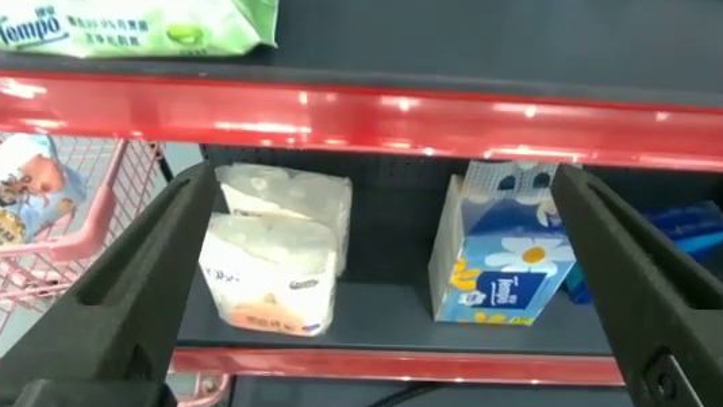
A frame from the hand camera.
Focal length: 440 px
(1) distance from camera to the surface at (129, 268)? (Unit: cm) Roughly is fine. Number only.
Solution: 9
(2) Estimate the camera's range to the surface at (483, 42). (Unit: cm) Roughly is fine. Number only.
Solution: 31
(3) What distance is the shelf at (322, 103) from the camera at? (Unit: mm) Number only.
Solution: 266
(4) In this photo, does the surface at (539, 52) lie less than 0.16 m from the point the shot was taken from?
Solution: No.
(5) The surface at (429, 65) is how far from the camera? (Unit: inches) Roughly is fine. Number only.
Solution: 11
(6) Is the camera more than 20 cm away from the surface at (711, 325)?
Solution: No.
